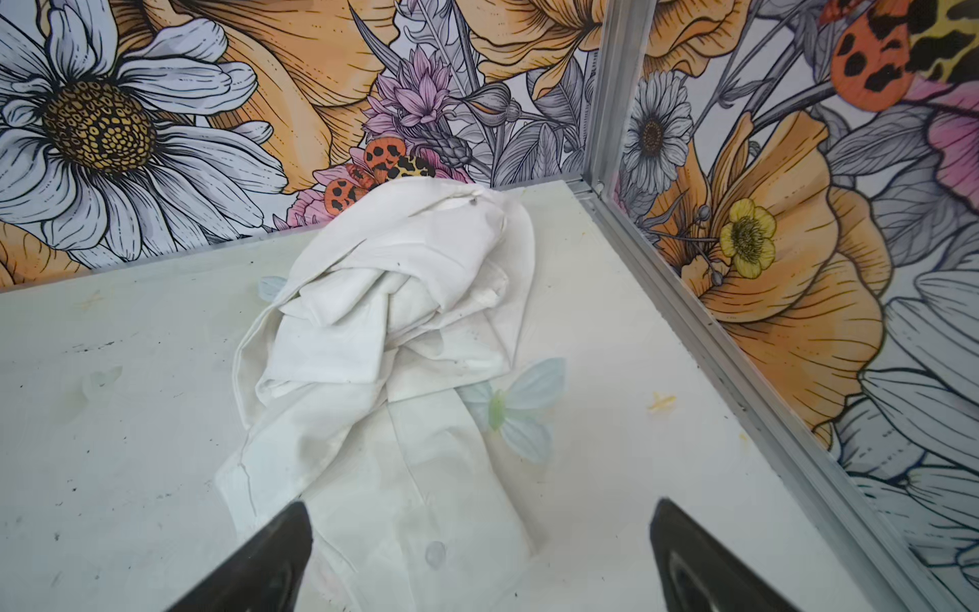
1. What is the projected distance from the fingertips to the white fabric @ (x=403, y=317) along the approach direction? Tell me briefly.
The approach depth from the fingertips to the white fabric @ (x=403, y=317) is about 152 millimeters.
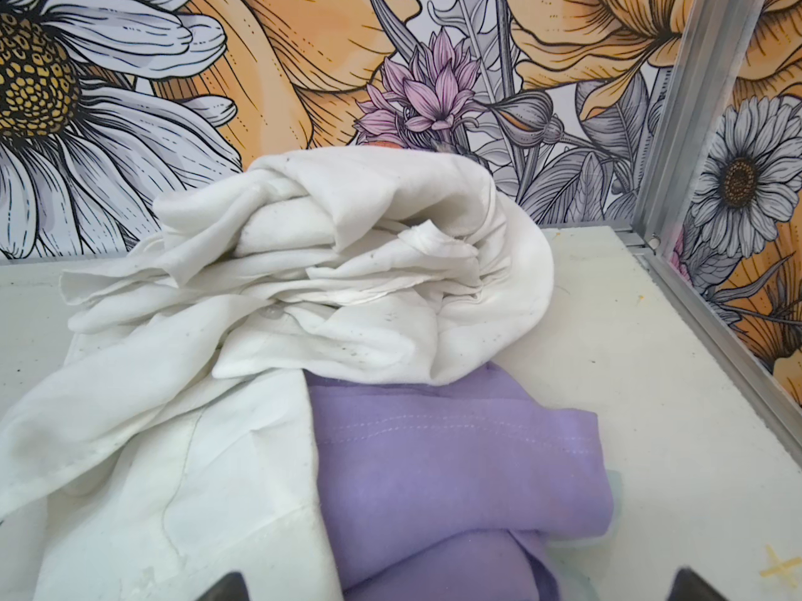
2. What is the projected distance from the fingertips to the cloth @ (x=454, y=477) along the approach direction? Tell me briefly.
The approach depth from the fingertips to the cloth @ (x=454, y=477) is about 62 millimeters.
